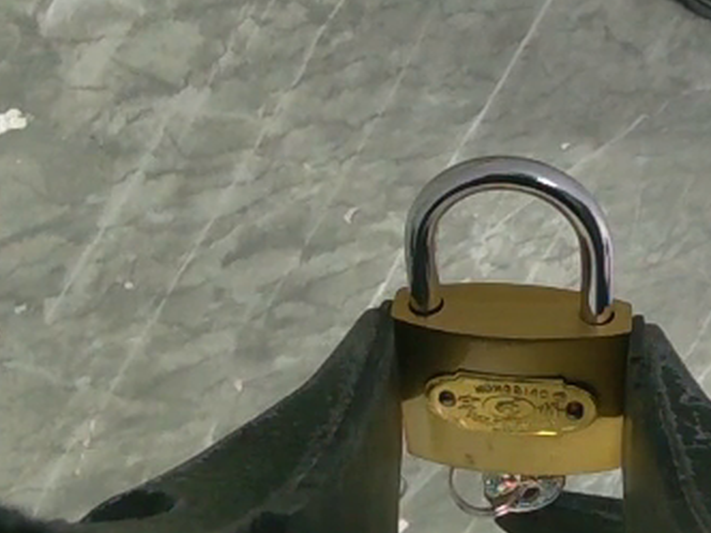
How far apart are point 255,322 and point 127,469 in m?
0.06

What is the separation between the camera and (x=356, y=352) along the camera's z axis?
0.417 ft

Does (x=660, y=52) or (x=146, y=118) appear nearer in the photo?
(x=146, y=118)

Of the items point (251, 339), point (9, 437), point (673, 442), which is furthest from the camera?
point (251, 339)

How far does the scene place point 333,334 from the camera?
1.131 ft

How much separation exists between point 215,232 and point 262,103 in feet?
0.14

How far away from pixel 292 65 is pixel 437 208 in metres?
0.17

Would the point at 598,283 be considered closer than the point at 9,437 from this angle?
Yes

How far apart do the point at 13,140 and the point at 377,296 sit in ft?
0.45

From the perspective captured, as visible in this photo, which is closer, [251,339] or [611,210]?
[251,339]

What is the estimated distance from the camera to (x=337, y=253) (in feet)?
1.08

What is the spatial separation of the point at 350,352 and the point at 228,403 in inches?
8.34

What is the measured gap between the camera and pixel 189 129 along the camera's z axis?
0.28m

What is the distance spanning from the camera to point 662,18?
364 millimetres

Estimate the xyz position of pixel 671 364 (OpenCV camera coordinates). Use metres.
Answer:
(0.041, 0.013, 0.116)

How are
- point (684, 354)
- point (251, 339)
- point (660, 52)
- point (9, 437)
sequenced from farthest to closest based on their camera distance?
1. point (684, 354)
2. point (660, 52)
3. point (251, 339)
4. point (9, 437)

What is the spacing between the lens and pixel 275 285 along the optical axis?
1.052ft

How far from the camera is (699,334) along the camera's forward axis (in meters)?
0.49

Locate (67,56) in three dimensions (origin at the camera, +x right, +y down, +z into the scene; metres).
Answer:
(-0.071, -0.054, 0.254)

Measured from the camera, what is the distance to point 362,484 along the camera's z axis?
0.332 ft

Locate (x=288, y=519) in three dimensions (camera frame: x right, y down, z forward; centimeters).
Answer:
(-0.5, 2.0, 7.6)

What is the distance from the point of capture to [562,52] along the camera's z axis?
0.34 metres
